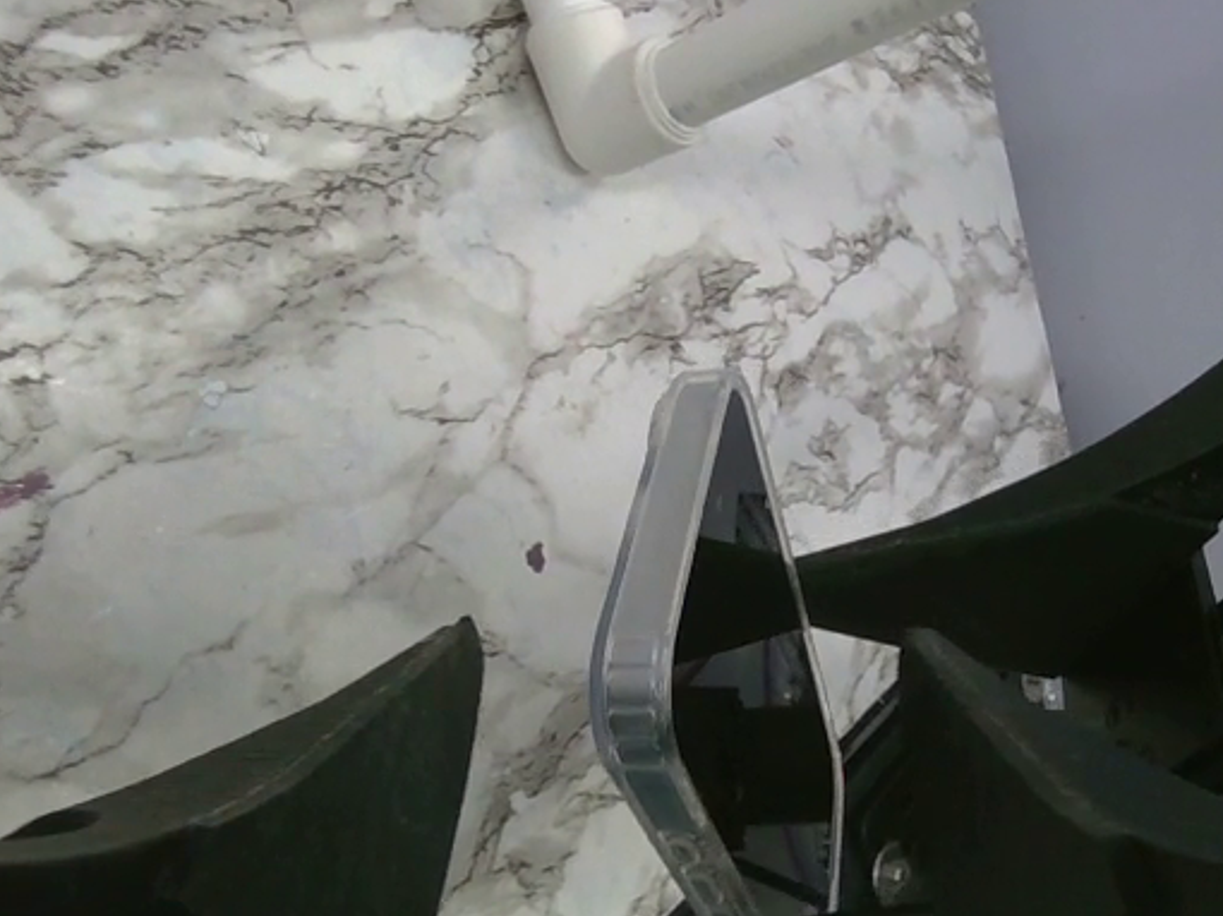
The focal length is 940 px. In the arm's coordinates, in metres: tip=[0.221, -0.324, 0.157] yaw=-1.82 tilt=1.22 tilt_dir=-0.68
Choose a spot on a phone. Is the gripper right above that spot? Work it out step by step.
Phone: pixel (713, 734)
Where the gripper would land: (687, 648)
Gap right in the picture ≈ -0.002 m
Gap up in the picture ≈ -0.013 m
Picture right, in the arm's axes = (cos(yaw), sin(yaw)) = (cos(-1.82), sin(-1.82)) = (-0.247, -0.969)
Picture up, in the arm's axes = (-sin(yaw), cos(yaw)) = (0.969, -0.247)
Move = gap right × picture right + gap up × picture up = -0.002 × (-0.247, -0.969) + (-0.013) × (0.969, -0.247) = (-0.012, 0.005) m
New position = tip + move = (0.221, -0.324) + (-0.012, 0.005) = (0.209, -0.319) m
Length of the move = √((-0.012)² + 0.005²) = 0.013 m
Lined up (within 0.02 m)? 0.013 < 0.02, so yes
